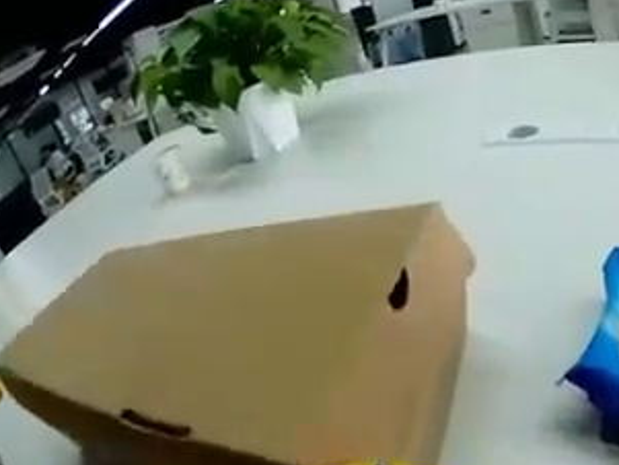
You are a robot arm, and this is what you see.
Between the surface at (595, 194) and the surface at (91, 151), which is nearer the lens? surface at (595, 194)
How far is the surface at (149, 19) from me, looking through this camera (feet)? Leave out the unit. 19.2
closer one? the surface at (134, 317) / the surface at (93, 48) surface at (134, 317)
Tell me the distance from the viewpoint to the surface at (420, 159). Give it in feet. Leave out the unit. 1.7
